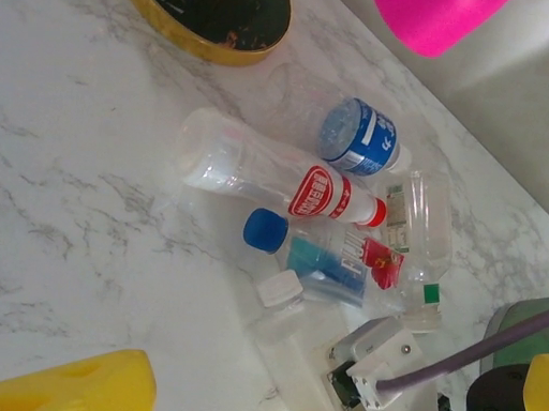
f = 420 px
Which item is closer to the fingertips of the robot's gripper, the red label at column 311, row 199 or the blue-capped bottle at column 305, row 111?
red label
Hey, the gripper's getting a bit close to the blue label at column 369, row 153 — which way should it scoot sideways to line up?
right
